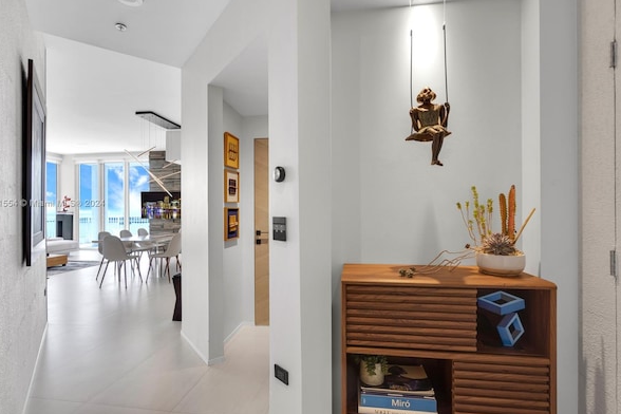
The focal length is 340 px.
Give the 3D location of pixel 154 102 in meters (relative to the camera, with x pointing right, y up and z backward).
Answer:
(-2.50, 1.67, -5.35)

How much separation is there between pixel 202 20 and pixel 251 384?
2.85 meters

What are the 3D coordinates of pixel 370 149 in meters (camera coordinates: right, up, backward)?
(0.34, 0.33, -1.93)

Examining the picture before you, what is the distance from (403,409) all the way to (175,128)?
6889mm

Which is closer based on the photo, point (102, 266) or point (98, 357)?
point (98, 357)

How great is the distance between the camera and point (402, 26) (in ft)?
6.25

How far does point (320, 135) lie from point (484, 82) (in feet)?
3.11

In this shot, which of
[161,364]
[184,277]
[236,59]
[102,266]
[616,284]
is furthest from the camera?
[102,266]

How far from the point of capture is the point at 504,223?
5.39ft

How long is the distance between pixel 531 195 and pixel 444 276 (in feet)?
2.01

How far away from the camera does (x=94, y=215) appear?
1048cm

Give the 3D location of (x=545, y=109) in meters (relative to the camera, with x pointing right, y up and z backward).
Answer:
(1.14, 0.47, -1.63)

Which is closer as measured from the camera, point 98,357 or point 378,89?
point 378,89

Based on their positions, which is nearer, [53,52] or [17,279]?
[17,279]

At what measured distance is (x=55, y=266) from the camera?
7308mm

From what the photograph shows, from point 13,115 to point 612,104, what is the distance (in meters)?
2.94

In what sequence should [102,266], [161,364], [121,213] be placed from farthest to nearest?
[121,213] > [102,266] > [161,364]

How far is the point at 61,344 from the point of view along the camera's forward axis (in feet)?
10.7

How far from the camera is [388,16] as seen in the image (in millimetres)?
1911

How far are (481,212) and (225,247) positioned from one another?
2.36 m

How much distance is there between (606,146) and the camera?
1415 millimetres

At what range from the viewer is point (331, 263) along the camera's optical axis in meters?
1.80

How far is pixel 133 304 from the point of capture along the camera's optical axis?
462cm
